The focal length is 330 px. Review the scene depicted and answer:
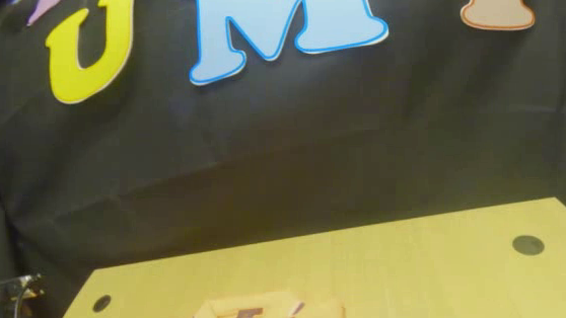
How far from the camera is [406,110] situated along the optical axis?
538 mm

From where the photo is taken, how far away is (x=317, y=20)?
1.755 ft

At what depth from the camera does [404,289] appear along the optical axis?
397mm

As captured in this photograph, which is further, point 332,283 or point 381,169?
point 381,169

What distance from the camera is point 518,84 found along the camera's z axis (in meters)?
0.471

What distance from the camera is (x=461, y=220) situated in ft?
1.758

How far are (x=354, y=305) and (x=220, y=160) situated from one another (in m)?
0.401

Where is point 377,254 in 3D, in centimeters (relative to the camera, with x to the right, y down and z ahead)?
(15.7, 18.2, 50.5)

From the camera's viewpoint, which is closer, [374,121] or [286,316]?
[286,316]

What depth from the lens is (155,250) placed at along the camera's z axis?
75.7cm

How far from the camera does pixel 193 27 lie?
24.10 inches

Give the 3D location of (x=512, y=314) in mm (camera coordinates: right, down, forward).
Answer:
(270, 205, 274)

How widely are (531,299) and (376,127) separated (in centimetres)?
40.5

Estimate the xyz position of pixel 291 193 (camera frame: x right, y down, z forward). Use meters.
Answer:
(0.017, 0.075, 0.623)

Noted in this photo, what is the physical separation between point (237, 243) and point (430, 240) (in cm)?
40.5

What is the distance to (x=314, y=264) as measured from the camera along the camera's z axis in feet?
1.737

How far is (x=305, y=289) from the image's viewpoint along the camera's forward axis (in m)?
0.468

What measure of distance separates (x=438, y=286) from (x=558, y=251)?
8.59 inches

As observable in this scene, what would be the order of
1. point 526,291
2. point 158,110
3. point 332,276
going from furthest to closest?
point 158,110
point 332,276
point 526,291

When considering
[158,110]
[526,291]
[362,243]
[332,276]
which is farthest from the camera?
[158,110]

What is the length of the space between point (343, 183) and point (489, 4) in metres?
0.478

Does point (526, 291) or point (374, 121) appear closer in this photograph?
point (526, 291)

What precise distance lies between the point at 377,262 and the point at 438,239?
4.77 inches
